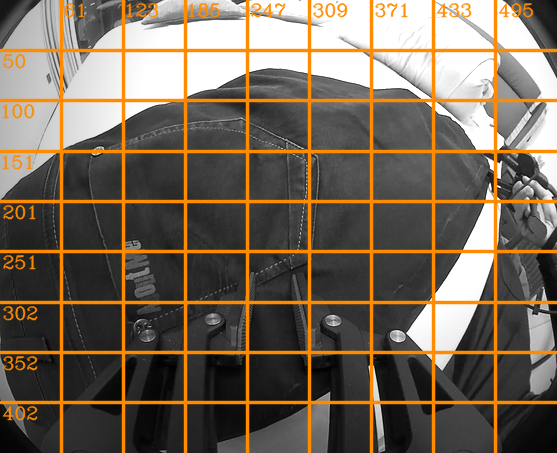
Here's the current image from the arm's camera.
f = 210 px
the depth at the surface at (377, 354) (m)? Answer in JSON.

{"answer_m": 0.062}

